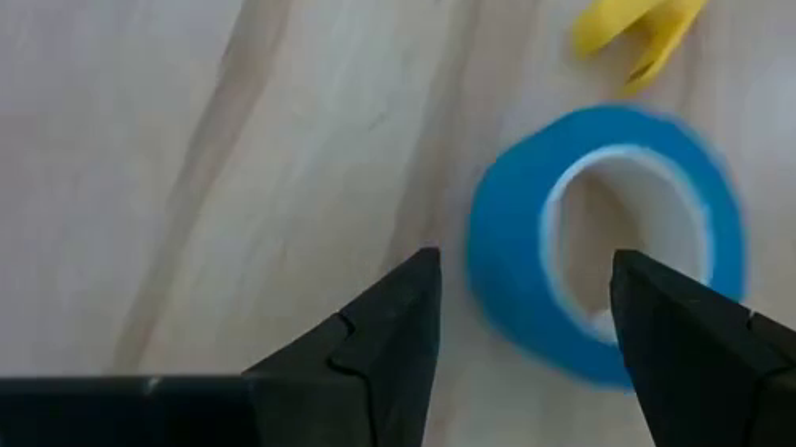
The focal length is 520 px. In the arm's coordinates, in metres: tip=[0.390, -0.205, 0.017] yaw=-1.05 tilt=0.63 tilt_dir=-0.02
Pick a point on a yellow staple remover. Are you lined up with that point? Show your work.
Yellow staple remover: at (646, 11)
Spot straight below the gripper: (522, 265)
Gap right in the image ≈ 0.037 m
Gap up in the image ≈ 0.065 m
Image right, in the arm's axes = (cos(yaw), sin(yaw)) = (cos(-1.05), sin(-1.05)) = (0.498, -0.867)
Image up, in the arm's axes = (-sin(yaw), cos(yaw)) = (0.867, 0.498)
Move = gap right · image right + gap up · image up = 0.037 · (0.498, -0.867) + 0.065 · (0.867, 0.498) = (0.075, 0.000) m
Target = tip + move = (0.390, -0.205) + (0.075, 0.000) = (0.465, -0.205) m
Distance to move = √(0.075² + 0.000²) = 0.075 m
Lined up (within 0.02 m)? 0.075 ≥ 0.02, so no
